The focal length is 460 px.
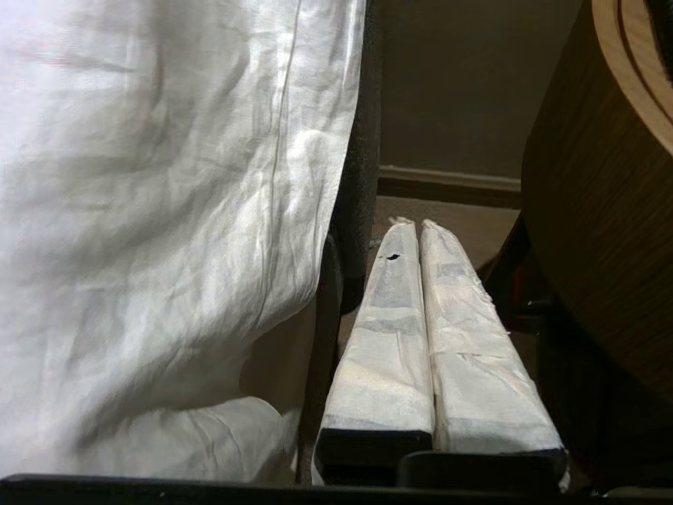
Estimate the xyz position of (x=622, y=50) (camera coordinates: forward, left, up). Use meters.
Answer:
(0.229, -0.151, 0.107)

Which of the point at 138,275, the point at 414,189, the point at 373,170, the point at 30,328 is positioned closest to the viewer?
the point at 30,328

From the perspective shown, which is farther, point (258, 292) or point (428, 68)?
point (428, 68)

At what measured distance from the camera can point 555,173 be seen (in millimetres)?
300

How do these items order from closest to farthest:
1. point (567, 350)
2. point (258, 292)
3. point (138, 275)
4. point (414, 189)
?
point (138, 275)
point (258, 292)
point (567, 350)
point (414, 189)

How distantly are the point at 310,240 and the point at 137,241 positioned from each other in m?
0.091

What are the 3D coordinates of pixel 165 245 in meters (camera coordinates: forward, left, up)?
(0.177, 0.064, 0.002)

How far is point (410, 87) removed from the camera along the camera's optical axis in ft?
2.245

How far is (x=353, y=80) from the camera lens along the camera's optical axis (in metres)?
0.234

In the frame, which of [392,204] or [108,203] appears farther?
[392,204]

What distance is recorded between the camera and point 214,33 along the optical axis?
202 mm

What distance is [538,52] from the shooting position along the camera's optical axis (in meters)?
0.593

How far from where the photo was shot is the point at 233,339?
0.642 ft

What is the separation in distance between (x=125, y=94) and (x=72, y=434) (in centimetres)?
11.0

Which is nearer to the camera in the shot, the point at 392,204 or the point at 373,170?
the point at 373,170

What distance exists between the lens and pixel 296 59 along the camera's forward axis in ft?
0.744

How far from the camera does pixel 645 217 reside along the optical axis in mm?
221

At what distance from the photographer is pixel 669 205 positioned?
204 millimetres

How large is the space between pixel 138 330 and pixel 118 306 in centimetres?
1.0

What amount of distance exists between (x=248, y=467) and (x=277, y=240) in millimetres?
106

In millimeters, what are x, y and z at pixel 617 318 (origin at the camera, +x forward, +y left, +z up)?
(275, -179, -42)

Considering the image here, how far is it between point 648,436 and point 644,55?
0.445 m

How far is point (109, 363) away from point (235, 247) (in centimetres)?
6.8
